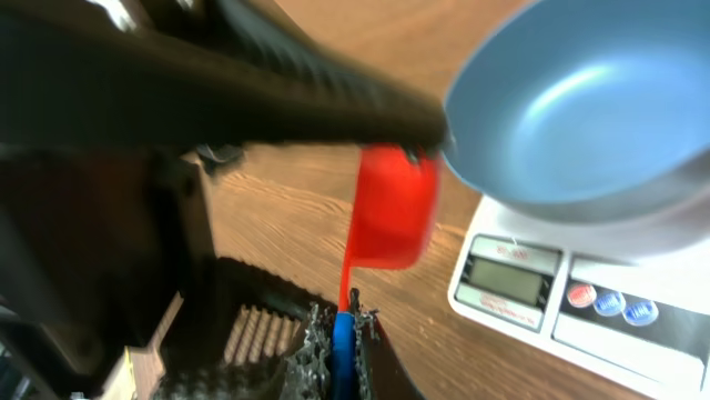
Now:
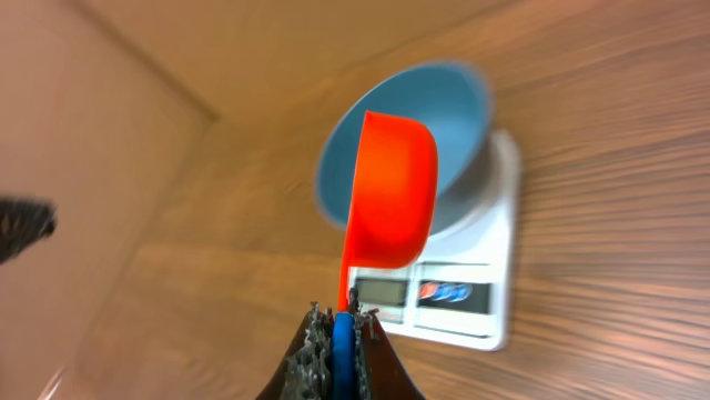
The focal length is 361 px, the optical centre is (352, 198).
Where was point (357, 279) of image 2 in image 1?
[470, 257]
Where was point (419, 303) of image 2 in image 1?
[564, 310]
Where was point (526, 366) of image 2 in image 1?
out of view
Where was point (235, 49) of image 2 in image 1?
out of view
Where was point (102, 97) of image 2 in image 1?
hidden
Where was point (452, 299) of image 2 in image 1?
[624, 319]
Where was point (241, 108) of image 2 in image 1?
[337, 36]
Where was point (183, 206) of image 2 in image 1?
hidden
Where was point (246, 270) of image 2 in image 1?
[329, 217]
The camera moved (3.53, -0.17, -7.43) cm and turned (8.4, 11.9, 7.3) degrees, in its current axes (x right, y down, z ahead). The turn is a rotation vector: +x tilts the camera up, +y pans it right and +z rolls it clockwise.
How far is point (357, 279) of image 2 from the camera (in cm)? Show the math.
Match in image 1: (470, 257)
Lens distortion: small
Without the rotation = (470, 257) rotated by (-8.4, -11.9, -7.3) degrees = (403, 298)
Parallax in x = 403 - 357 = 46 px
Pixels from centre = 403 - 352 = 51 px
Depth = (focal length * move right - pixels from centre * move ahead) / parallax = (361 * 3.53 - 51 * (-7.43)) / 46 = (1274.33 - (-378.93)) / 46 = 1653.26 / 46 = 35.9 cm
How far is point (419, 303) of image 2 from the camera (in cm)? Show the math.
Match in image 1: (564, 310)
Lens distortion: small
Without the rotation = (564, 310) rotated by (-8.4, -11.9, -7.3) degrees = (495, 334)
Parallax in x = 495 - 419 = 76 px
Pixels from centre = 495 - 352 = 143 px
Depth = (focal length * move right - pixels from centre * move ahead) / parallax = (361 * 3.53 - 143 * (-7.43)) / 76 = (1274.33 - (-1062.49)) / 76 = 2336.82 / 76 = 30.7 cm
